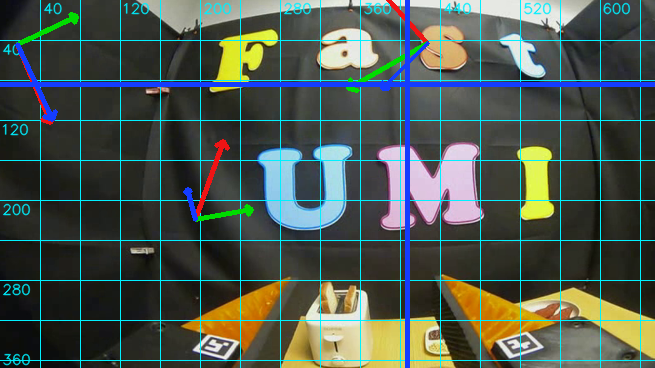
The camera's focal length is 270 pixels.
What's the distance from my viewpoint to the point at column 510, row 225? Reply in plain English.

Relative to the camera, the point at column 510, row 225 sits at a depth of 30.0 inches.

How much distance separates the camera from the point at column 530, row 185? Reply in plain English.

In this image, the depth of the point at column 530, row 185 is roughly 30.3 inches.

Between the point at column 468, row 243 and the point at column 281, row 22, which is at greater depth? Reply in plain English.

Ranking the point at column 468, row 243 and the point at column 281, row 22 by depth, the farther comes out as the point at column 281, row 22.

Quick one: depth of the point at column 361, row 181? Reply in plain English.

Measured from the camera, the point at column 361, row 181 is 32.8 inches away.

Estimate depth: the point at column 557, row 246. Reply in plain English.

The distance from the camera to the point at column 557, row 246 is 28.7 inches.

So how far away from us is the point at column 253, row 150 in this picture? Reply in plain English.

The point at column 253, row 150 is at a depth of 34.9 inches.

